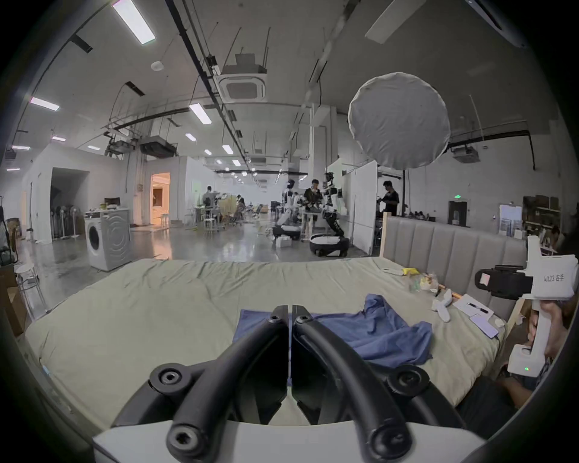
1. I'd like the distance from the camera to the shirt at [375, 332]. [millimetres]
462
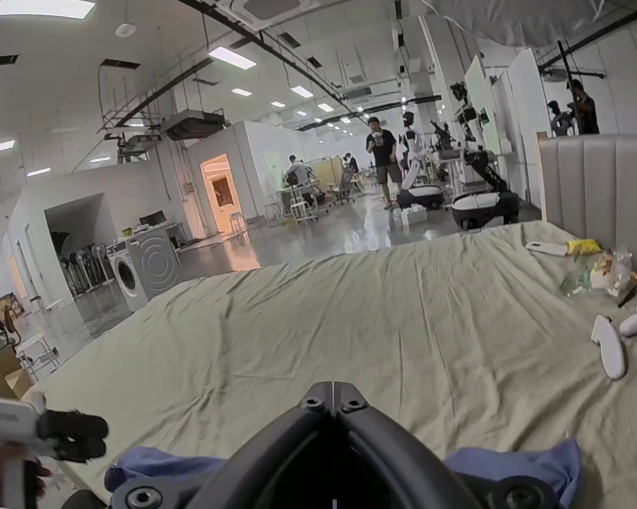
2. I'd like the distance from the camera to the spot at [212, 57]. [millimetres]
4002
